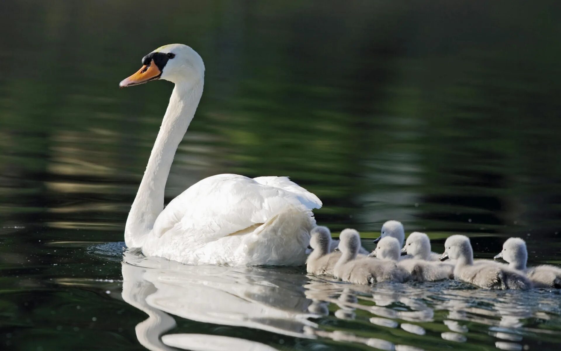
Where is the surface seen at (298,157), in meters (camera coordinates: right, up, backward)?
(0.29, 0.30, -30.30)

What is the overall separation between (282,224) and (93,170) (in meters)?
10.9

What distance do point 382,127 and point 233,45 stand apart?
110 feet

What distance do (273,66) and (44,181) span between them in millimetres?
37770

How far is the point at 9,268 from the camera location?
15555 mm

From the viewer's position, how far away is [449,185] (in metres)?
26.6

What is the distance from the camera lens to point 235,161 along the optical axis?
28.5 metres

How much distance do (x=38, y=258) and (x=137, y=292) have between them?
2204 millimetres

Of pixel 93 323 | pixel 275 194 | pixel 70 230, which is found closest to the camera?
pixel 93 323

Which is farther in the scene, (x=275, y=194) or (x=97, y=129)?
(x=97, y=129)

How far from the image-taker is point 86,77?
50.3 metres

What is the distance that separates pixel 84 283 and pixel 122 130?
1927cm

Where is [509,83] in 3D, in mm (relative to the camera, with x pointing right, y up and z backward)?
(7217, 2910, -58844)

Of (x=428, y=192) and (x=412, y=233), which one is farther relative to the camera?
(x=428, y=192)

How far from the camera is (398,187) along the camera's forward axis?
2553 cm

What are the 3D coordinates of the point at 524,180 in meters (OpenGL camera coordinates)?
(3.73, -0.07, -28.53)

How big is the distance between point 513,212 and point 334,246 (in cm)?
612

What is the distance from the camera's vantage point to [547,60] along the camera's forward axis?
7412 cm

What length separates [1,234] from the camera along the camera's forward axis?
18203 millimetres

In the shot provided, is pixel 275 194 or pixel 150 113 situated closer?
pixel 275 194

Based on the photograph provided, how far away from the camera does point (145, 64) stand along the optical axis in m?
19.5

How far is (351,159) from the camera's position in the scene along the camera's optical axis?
30.2 metres

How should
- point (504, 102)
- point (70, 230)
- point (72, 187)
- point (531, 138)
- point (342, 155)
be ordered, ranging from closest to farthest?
point (70, 230), point (72, 187), point (342, 155), point (531, 138), point (504, 102)
